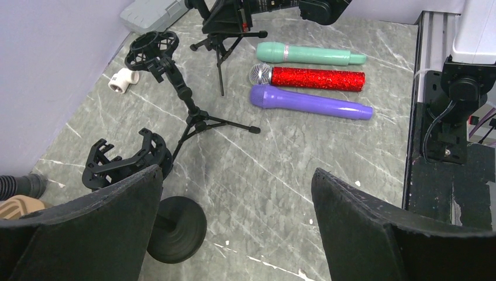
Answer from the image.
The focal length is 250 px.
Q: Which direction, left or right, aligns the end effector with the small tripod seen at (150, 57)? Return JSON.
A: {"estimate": "left"}
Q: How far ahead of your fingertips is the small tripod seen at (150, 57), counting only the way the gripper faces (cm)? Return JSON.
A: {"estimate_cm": 26.8}
